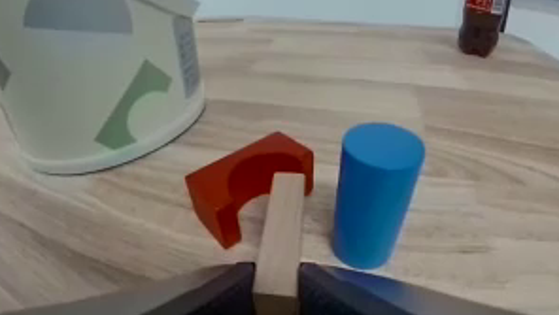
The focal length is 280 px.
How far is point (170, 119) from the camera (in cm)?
20.9
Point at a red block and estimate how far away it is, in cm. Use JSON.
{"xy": [229, 182], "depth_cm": 13.4}
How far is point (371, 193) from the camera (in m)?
0.095
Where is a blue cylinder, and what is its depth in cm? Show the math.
Position in the image: (380, 155)
Opposite edges: (338, 191), (410, 200)
Apparent span = sqrt((410 - 338)^2 + (200 - 191)^2) = 73 px
True span: about 2.6 cm
Distance from the camera = focal length * true span / apparent span = 280 * 2.6 / 73 = 10.0 cm
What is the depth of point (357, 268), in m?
0.119
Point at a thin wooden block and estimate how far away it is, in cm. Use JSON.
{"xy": [276, 287], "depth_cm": 10.0}
